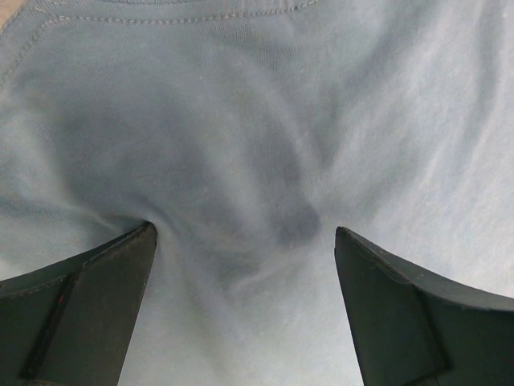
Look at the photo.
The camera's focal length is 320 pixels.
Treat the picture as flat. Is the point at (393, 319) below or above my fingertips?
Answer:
The point at (393, 319) appears below the fingertips in the picture.
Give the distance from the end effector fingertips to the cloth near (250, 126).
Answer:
Looks like 5.0 cm.
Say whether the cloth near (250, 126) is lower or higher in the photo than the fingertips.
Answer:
In the photo, the cloth near (250, 126) appears higher than the fingertips.
